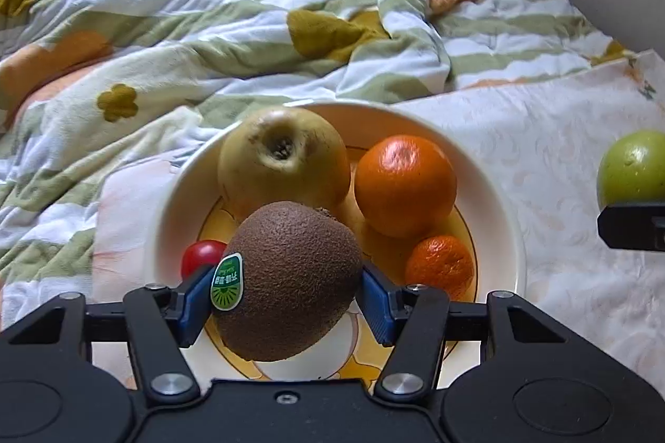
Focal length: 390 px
The estimated distance from the white bowl at 494,204 to the small mandarin at 439,267 is 6 cm.
Going straight from the yellow pear at 282,157 to the brown kiwi at 295,283 covers 8 cm.
The depth at the brown kiwi at 295,283 is 12 cm.
In camera coordinates, the yellow pear at 282,157 has a depth of 19 cm.
